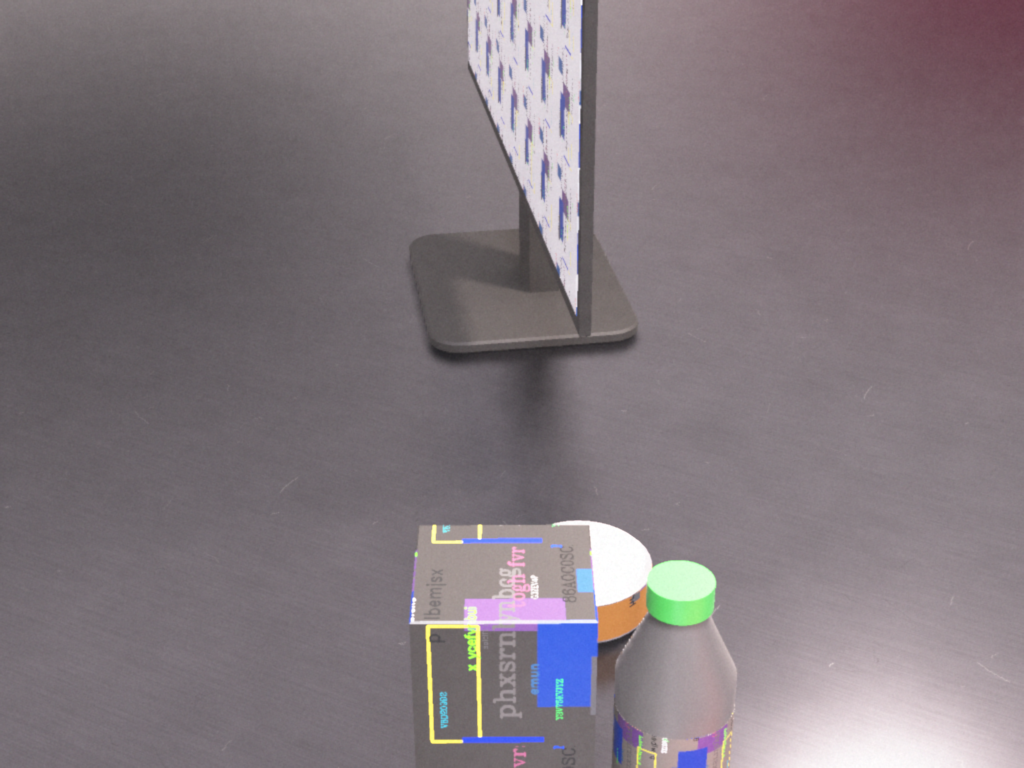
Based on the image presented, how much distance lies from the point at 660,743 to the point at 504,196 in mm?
892

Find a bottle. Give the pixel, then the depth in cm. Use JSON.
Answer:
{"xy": [675, 678], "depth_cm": 68.4}

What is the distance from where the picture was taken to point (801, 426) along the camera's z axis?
1.127m

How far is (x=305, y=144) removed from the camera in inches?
64.81

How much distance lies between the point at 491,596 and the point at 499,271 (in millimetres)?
745

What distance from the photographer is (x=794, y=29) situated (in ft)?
6.598

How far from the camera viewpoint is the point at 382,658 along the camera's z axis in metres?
0.898

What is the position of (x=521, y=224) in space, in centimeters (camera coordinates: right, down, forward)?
(0.8, -13.5, 131.7)

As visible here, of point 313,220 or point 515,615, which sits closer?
point 515,615

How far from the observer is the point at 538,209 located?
1.154m

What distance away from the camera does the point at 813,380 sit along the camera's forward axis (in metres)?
1.187

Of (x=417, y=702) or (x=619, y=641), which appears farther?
(x=619, y=641)

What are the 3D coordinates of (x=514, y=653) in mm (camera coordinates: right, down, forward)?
(1, 105, 610)

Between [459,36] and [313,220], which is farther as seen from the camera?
[459,36]

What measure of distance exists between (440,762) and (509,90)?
2.403 ft

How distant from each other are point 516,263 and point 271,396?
0.932 ft

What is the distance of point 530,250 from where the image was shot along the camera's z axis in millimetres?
1284

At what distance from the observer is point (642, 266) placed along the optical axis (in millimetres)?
1371
